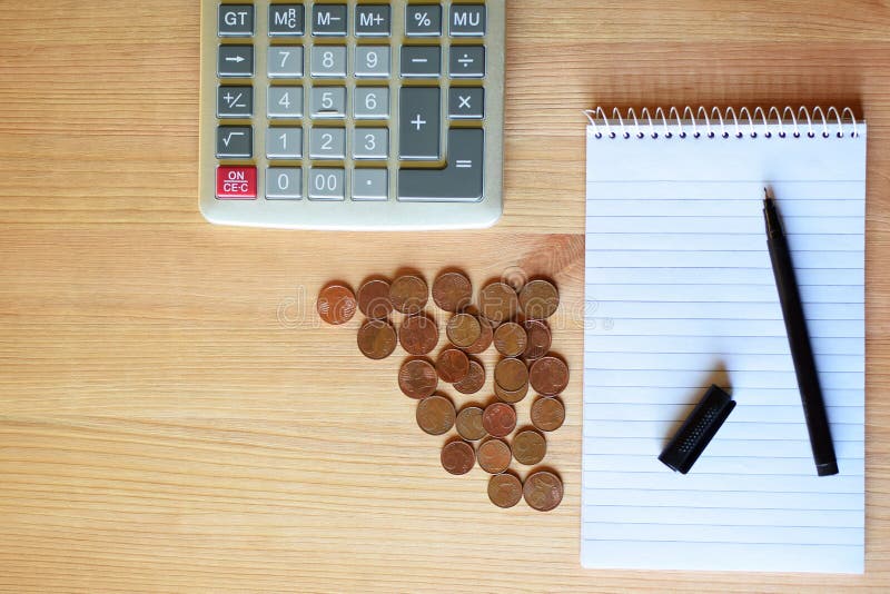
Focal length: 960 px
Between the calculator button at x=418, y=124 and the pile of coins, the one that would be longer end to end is the pile of coins.
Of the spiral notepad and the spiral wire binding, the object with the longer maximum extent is the spiral notepad.
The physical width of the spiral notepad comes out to 0.129 m.
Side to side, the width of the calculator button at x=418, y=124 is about 0.018 m.
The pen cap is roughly 0.015 m across.
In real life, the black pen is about 0.134 m long.
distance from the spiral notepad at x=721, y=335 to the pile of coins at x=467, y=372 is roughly 0.121 m
